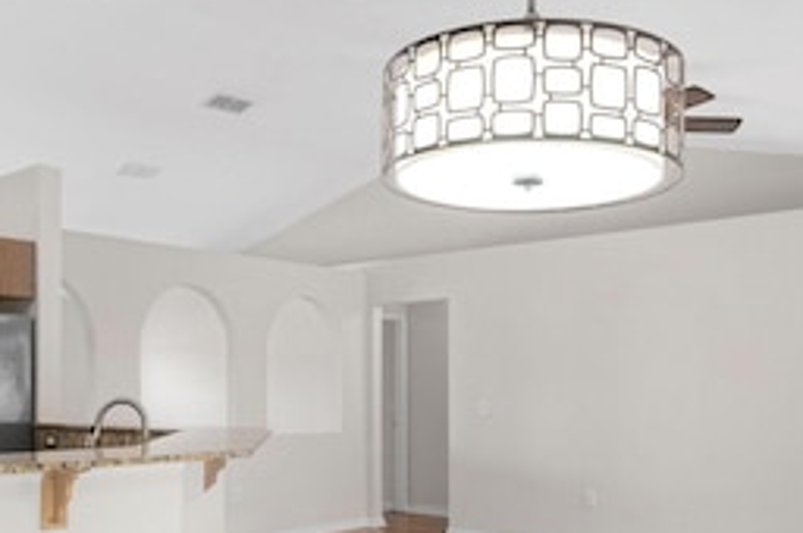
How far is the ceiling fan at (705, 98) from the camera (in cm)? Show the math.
Edges: (683, 118), (742, 118)
True size ≈ 25.5 cm
Size in pixels = 742 − 683 = 59 px
Focal length ≈ 920 px
Distance = focal length × true size ÷ size in pixels = 920 × 25.5 ÷ 59 = 397.6 cm
